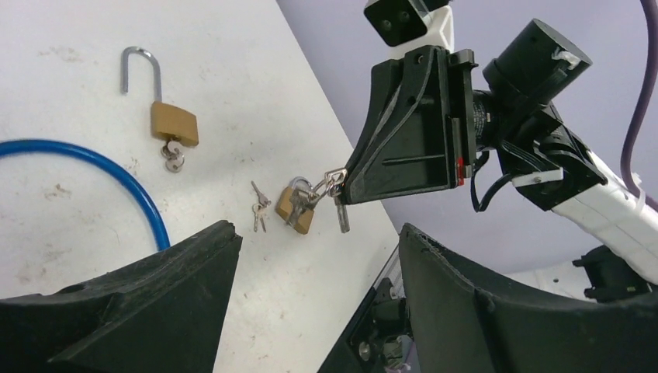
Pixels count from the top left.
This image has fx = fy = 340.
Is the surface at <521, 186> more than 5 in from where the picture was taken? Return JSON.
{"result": true}
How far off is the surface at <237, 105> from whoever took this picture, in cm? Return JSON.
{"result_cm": 54.5}
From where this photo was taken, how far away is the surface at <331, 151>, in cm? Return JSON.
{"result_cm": 72.1}
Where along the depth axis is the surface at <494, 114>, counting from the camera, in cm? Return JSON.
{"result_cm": 28.1}
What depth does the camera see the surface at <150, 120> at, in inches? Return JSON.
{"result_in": 16.3}
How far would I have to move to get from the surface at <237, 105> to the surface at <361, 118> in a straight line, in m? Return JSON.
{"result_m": 0.364}
